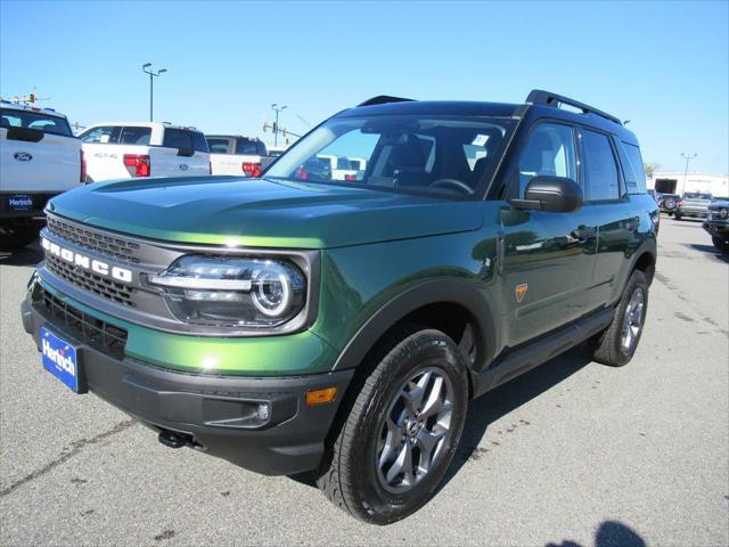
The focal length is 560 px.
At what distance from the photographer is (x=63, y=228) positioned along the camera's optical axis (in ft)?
8.00

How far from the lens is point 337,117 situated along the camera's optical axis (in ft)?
12.6

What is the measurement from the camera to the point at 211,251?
1.84m

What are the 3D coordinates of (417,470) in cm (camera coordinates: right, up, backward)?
(23, -87, -247)

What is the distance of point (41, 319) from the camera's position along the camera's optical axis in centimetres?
242

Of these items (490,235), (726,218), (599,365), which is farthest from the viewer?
(726,218)

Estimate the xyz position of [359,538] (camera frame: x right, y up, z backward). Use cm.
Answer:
(-2, -108, -228)

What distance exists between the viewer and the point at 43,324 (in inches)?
93.9

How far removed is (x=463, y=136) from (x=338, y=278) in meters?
1.51

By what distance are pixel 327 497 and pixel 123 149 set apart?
9402mm

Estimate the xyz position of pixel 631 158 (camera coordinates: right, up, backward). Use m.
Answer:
(2.23, 0.95, -4.66)

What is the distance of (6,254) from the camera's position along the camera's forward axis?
771cm

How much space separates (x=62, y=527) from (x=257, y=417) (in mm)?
1055

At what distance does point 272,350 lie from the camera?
181cm

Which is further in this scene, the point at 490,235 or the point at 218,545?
the point at 490,235

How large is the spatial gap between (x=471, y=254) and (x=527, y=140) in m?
0.91

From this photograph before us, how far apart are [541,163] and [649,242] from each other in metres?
2.11

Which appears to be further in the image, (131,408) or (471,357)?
(471,357)

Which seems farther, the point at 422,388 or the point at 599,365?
the point at 599,365

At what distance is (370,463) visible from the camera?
2.18 metres

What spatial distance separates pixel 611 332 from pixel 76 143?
7006 mm

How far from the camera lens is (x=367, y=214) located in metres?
2.08

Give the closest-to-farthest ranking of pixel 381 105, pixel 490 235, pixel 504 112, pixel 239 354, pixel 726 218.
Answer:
pixel 239 354 → pixel 490 235 → pixel 504 112 → pixel 381 105 → pixel 726 218
